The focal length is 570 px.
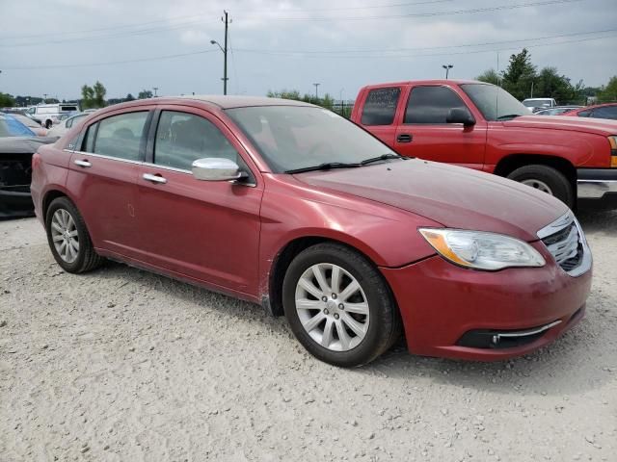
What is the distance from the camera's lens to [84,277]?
4809mm

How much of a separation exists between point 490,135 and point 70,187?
14.8 feet

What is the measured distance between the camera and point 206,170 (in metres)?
3.32

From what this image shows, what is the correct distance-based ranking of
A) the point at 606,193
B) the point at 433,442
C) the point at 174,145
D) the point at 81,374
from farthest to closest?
1. the point at 606,193
2. the point at 174,145
3. the point at 81,374
4. the point at 433,442

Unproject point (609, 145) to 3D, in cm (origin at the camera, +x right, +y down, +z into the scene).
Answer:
(312, -88, 586)

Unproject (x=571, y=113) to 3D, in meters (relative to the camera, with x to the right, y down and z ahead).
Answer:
(6.31, -2.84, 13.59)

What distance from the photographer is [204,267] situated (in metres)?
3.68

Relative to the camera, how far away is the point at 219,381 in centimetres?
305

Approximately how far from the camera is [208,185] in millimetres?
3576

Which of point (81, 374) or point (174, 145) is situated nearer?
point (81, 374)

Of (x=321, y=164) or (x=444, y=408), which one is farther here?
(x=321, y=164)

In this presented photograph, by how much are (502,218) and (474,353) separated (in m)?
0.73

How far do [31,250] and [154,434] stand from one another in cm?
382

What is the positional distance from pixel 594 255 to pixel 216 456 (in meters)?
4.25

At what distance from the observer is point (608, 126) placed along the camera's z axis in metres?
6.05

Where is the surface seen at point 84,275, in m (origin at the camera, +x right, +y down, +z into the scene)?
(-1.92, 0.38, 4.86)

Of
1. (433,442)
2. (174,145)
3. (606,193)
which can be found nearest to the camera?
(433,442)

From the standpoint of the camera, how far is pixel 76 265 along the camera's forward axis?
15.7 ft

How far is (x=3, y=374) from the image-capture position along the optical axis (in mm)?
3150

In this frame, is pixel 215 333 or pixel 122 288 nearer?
pixel 215 333

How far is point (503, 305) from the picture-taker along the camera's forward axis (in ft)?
8.87

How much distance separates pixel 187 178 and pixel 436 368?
77.0 inches

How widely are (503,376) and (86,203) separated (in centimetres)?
333
